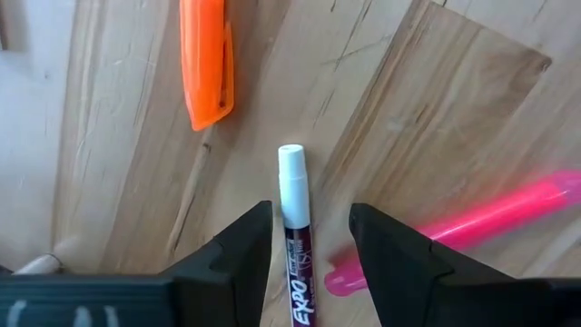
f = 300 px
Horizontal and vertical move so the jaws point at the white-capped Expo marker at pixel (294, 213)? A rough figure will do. 1 cm left / 1 cm up
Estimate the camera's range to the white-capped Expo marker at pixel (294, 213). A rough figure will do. 10 cm
